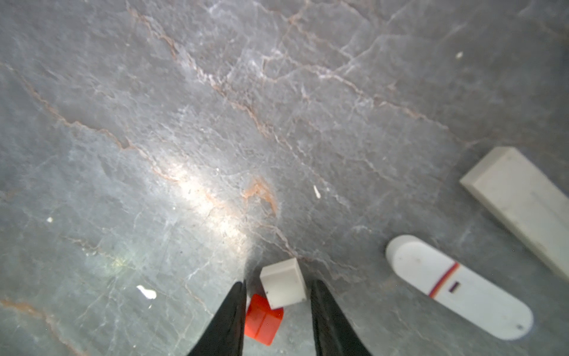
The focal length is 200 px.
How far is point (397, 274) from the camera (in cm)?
8.3
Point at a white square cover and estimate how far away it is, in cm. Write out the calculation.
Position in the image: (283, 287)
Endpoints: (264, 290), (303, 278)
Size in pixels = sqrt((303 - 264)^2 + (290 - 278)^2) = 41 px
True size ≈ 1.9 cm
Distance = focal length * true size / size in pixels = 200 * 1.9 / 41 = 9.3 cm
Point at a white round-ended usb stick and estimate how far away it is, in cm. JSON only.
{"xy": [458, 287], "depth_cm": 8.0}
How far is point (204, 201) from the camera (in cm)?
9.6
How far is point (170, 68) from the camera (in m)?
0.088
